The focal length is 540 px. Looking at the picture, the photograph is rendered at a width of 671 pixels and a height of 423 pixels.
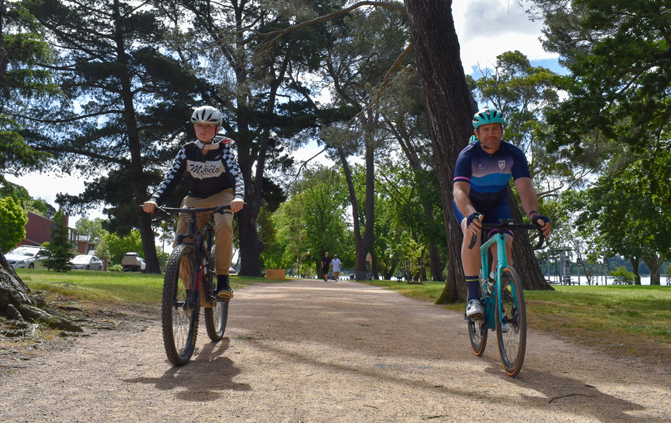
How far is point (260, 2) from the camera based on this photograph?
16500 mm

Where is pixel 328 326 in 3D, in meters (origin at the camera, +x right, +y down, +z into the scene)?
(-0.09, 1.40, 6.64)

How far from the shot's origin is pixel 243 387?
3.39 m

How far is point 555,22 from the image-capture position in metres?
16.3

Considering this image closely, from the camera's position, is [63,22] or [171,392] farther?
[63,22]

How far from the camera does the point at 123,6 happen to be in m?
25.2

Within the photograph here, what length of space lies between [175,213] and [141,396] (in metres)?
1.74

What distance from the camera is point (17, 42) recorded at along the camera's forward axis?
19.1 metres

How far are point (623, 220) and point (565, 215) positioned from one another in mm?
17377

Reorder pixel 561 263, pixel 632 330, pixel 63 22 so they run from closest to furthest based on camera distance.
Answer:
pixel 632 330, pixel 63 22, pixel 561 263

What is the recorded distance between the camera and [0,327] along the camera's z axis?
175 inches

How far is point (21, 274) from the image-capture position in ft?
37.9

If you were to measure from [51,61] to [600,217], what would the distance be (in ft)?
72.1

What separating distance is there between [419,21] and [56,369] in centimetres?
785

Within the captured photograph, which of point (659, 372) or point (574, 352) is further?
point (574, 352)

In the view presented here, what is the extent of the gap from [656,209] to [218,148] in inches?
996

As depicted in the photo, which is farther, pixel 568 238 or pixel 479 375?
pixel 568 238

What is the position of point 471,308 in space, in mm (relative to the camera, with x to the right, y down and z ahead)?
(1078, 768, 4297)

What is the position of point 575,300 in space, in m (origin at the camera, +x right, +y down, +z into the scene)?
(4.30, 1.59, 9.74)

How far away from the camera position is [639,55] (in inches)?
341

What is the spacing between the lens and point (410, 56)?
22.1 meters

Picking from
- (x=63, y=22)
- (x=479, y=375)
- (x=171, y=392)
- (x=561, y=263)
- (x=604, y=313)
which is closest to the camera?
(x=171, y=392)

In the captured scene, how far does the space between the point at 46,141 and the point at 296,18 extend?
15.0 meters
